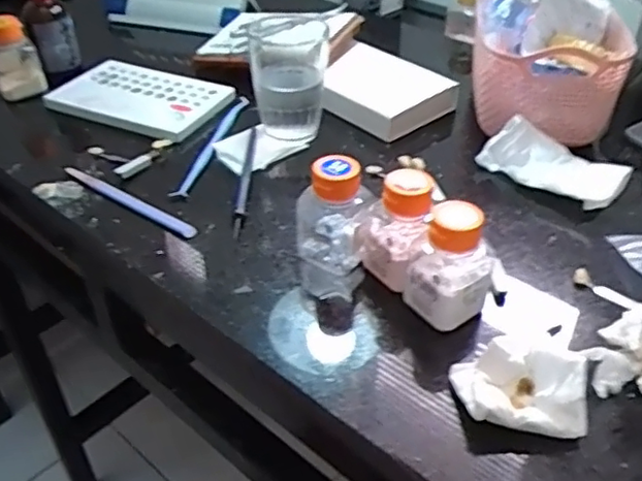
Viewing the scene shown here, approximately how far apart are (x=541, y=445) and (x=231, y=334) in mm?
184

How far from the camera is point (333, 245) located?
44.3cm

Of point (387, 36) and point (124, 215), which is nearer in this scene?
point (124, 215)

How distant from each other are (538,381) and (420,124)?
300 millimetres

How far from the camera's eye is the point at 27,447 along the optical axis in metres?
1.211

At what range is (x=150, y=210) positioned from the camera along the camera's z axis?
0.496 meters

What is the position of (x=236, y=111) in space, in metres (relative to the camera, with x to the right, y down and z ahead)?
(-0.079, -0.120, 0.611)

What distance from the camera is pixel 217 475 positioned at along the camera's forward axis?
1.176 meters

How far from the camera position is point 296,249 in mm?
453

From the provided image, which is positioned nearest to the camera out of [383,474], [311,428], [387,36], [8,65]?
[383,474]

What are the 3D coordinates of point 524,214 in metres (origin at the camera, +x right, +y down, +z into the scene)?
(0.152, -0.020, 0.490)

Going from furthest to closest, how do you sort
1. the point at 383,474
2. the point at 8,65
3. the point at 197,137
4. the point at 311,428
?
the point at 8,65, the point at 197,137, the point at 311,428, the point at 383,474

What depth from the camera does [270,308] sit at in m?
0.412

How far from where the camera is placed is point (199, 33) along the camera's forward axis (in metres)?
0.774

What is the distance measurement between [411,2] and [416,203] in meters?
0.551

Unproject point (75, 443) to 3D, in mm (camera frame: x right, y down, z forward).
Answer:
(-400, 331, 1068)

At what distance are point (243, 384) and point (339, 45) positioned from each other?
1.239 feet

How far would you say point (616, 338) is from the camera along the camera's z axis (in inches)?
14.75

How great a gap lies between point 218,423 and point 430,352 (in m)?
0.194

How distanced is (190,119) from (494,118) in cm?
26.9

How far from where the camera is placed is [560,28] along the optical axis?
0.546 metres

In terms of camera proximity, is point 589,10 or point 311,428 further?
point 589,10

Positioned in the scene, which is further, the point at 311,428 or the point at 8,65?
the point at 8,65
